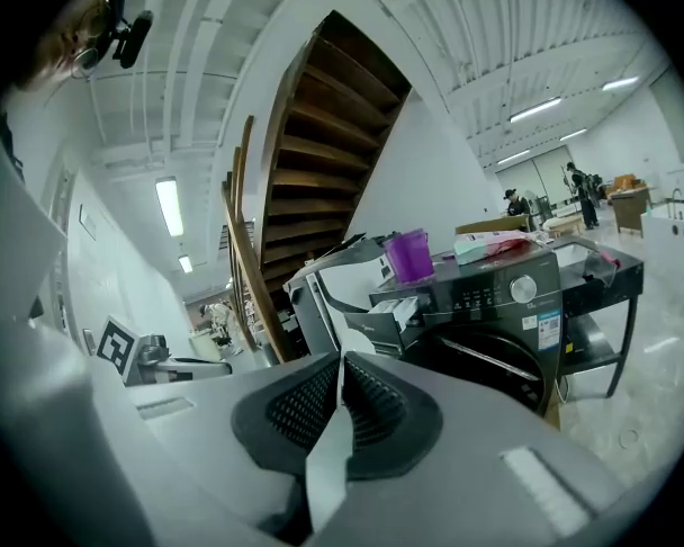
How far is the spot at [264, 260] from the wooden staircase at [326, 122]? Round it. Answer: About 1.4 m
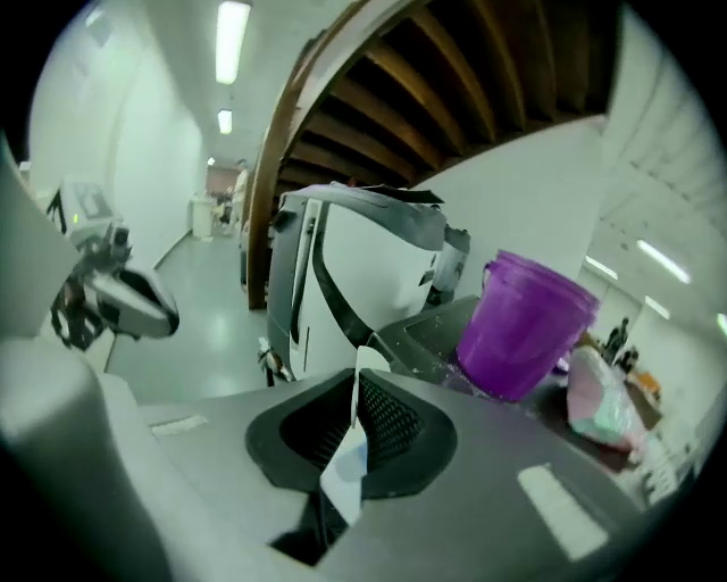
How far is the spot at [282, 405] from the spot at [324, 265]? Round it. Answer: About 0.5 m
